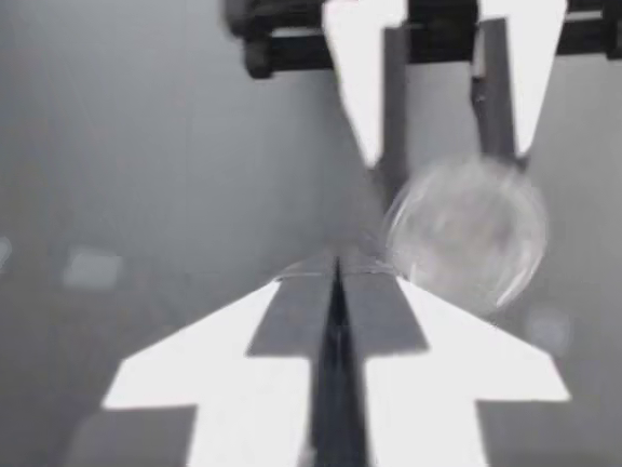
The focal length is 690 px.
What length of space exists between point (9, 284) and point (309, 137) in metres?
0.17

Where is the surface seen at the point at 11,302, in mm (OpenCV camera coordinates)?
(-132, 30, 310)

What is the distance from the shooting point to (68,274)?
321 millimetres

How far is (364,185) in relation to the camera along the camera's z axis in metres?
0.36

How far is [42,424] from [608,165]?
12.46 inches

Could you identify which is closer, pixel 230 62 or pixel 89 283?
pixel 89 283

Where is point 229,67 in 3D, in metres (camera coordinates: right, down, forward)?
(-0.049, -0.100, 0.419)

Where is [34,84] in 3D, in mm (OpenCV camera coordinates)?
(-157, -85, 400)

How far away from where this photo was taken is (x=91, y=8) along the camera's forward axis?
44.7cm

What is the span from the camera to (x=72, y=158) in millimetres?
365

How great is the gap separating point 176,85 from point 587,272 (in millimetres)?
250

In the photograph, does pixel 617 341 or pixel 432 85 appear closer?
pixel 617 341

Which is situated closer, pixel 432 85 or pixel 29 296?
pixel 29 296

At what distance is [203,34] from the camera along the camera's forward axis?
439 mm

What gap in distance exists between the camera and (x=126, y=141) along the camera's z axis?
375 mm

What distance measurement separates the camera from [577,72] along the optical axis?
437mm

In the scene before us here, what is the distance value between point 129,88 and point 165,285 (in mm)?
141

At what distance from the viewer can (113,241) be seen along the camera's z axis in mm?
334

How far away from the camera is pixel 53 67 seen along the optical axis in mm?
410

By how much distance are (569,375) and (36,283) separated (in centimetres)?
24.3

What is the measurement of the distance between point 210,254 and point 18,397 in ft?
0.33
